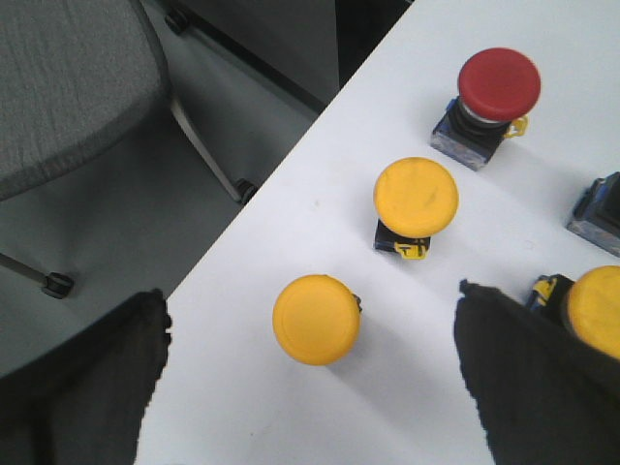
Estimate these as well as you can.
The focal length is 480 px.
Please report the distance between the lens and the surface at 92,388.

0.078 m.

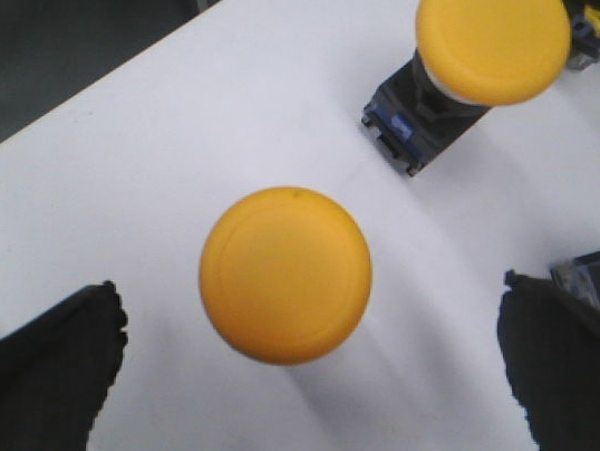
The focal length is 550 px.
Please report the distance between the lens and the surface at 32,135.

0.198 m.

